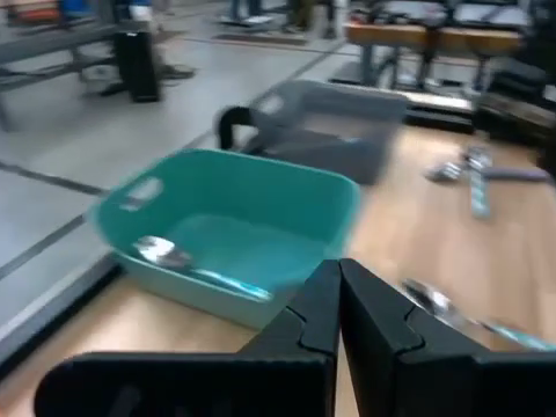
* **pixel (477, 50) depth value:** 1.40 metres
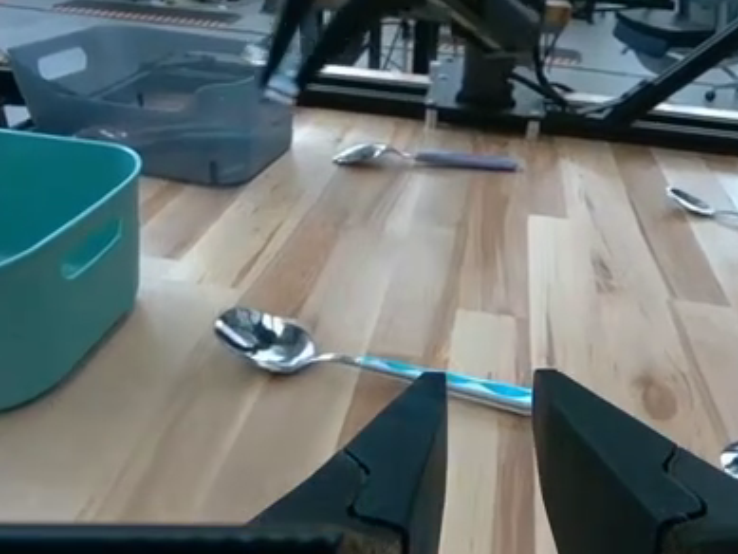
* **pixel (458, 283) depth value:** 0.39 metres
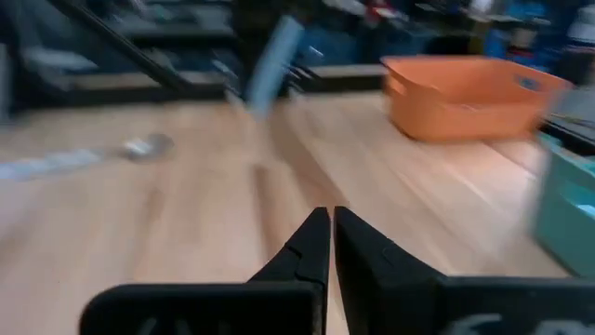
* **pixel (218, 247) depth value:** 0.24 metres
